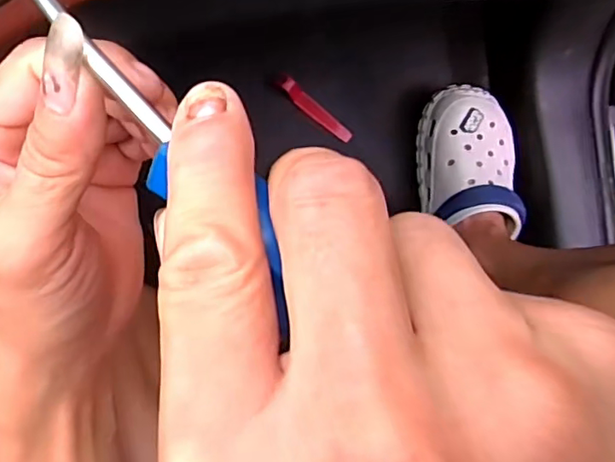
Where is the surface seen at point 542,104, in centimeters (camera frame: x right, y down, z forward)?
(25.4, -14.7, 67.0)

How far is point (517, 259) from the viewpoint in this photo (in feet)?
1.977

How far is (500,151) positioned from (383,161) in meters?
0.136

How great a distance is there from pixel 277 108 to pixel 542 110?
0.976 ft

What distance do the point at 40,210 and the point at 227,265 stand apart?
3.10 inches

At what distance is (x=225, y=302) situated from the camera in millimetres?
105

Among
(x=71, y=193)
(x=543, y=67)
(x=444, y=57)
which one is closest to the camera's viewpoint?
(x=71, y=193)

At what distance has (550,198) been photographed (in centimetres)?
69.2

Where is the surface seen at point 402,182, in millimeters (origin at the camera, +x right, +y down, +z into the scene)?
(114, -68, 750)

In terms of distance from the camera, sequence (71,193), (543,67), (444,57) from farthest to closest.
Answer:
(444,57), (543,67), (71,193)

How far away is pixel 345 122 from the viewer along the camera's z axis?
723 millimetres

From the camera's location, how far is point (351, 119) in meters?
0.721

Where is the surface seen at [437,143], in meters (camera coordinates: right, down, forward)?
(0.143, -0.106, 0.679)

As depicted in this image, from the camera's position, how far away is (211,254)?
0.109 m

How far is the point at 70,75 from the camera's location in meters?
0.140

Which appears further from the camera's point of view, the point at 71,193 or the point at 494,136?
the point at 494,136

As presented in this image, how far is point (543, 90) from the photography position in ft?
2.179

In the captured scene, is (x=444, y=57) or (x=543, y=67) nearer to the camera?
(x=543, y=67)

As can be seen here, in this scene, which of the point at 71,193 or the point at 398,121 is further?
the point at 398,121

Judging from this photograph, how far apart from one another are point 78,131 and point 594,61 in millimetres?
648

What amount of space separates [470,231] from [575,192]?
12.7 cm

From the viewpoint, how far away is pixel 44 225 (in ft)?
0.514

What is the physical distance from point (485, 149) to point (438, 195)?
0.236ft
